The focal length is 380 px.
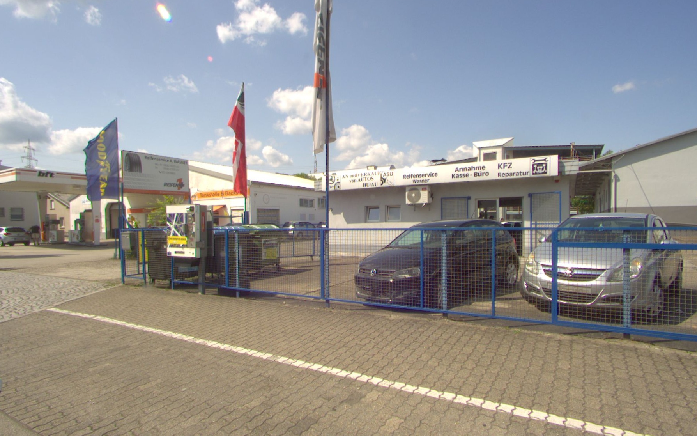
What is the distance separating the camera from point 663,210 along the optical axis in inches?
1055

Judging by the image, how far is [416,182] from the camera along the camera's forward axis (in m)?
14.6

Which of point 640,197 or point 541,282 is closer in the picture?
point 541,282

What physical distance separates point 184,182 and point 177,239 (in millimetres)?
3675

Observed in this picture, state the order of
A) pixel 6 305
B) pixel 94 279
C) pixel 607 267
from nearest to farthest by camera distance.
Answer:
pixel 607 267
pixel 6 305
pixel 94 279

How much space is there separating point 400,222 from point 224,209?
65.7ft

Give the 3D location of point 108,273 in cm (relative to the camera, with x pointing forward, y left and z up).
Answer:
(1149, 733, -163)

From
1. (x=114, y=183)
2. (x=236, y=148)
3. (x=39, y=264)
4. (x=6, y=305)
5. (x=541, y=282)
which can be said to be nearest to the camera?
(x=541, y=282)

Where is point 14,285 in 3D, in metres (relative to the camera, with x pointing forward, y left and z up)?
(9.23, 8.23, -1.60)

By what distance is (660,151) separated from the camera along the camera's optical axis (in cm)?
2691

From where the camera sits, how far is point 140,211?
37310mm

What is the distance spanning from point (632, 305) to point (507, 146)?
76.3 metres

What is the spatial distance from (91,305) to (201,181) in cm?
2758

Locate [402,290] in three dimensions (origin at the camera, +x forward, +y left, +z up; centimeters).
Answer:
(602, -86, -110)

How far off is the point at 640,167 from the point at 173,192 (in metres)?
30.6

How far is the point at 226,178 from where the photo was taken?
103 feet

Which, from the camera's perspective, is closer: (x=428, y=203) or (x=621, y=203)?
(x=428, y=203)

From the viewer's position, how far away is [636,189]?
27544 mm

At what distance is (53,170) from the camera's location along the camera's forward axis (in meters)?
25.2

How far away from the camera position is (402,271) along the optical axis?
588cm

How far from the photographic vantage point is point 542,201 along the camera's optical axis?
42.9 ft

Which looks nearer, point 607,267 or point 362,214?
point 607,267

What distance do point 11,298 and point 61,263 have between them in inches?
333
